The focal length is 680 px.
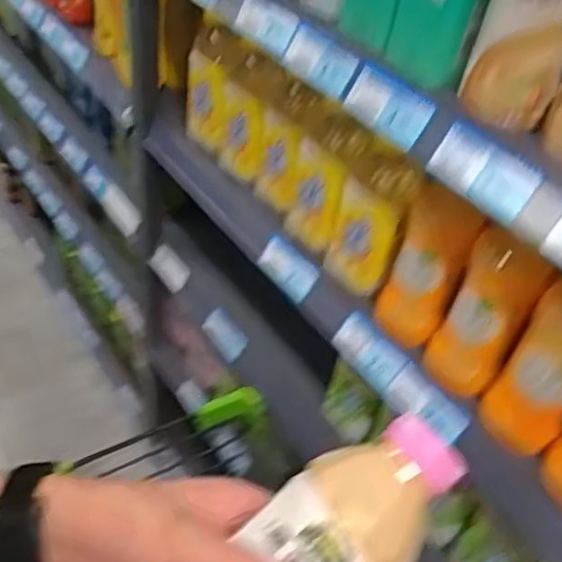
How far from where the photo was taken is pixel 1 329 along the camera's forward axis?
1.902 metres

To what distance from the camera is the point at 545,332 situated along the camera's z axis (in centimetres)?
58.8

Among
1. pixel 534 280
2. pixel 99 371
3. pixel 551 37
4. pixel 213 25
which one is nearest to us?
pixel 551 37

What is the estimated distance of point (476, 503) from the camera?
77.4 cm

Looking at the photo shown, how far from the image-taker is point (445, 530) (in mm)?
822

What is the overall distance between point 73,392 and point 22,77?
2.666ft

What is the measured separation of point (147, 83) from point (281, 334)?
476mm

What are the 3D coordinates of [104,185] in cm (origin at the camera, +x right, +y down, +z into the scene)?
(-33.1, -18.0, 122.6)

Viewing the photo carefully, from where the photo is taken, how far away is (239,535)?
36.8cm

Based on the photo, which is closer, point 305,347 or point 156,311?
point 305,347

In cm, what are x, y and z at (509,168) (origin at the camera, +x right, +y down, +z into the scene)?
(16.2, -8.3, 49.5)

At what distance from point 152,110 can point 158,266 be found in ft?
0.860

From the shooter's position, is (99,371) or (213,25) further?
(99,371)

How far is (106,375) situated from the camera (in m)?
1.885

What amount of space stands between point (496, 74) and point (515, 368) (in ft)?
0.875

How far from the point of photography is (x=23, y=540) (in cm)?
37.2

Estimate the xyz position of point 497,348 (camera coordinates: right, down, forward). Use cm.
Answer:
(18.8, 5.5, 63.5)

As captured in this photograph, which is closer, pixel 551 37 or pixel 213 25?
pixel 551 37

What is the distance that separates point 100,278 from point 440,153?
3.620ft

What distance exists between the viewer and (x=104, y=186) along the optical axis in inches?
48.22

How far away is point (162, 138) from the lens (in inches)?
36.67

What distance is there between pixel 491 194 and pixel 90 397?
1446mm

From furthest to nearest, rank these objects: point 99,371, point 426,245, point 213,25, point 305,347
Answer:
point 99,371 → point 305,347 → point 213,25 → point 426,245
